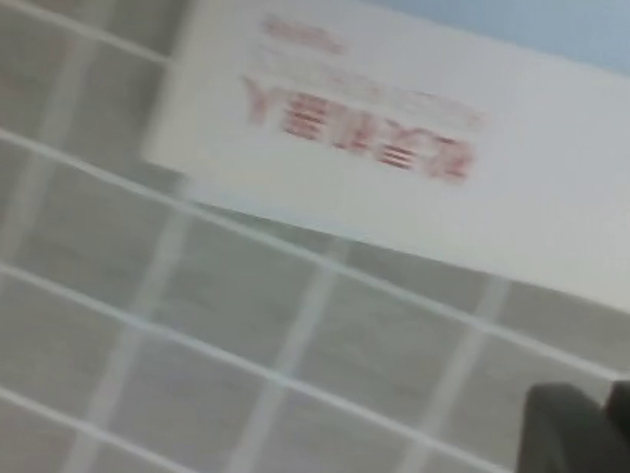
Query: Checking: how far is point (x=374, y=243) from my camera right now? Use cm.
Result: 28.1 cm
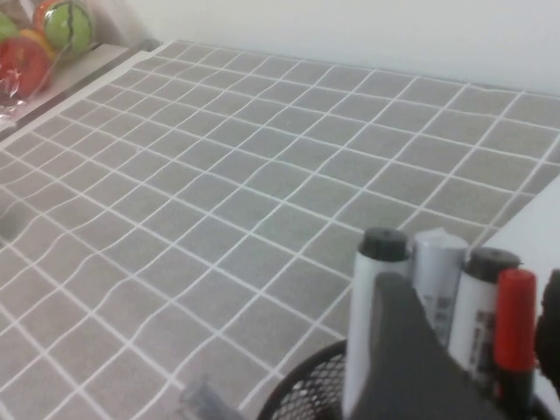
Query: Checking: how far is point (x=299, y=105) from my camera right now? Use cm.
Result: 58.0 cm
